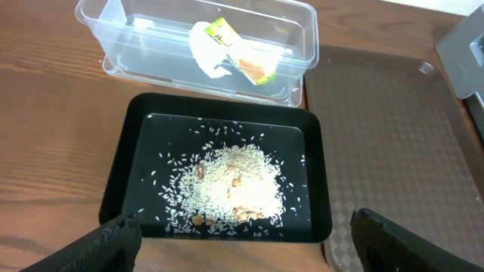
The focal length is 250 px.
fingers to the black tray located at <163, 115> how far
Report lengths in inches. 12.0
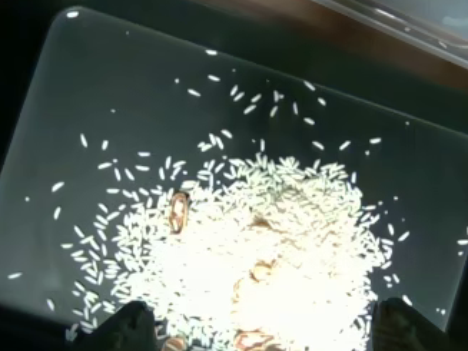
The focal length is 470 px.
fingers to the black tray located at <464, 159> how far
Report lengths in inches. 7.7
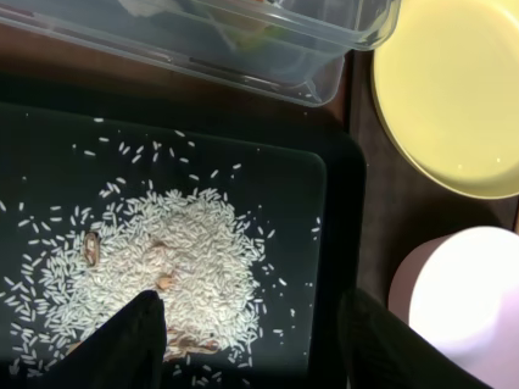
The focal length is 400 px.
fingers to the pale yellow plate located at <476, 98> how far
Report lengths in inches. 12.4
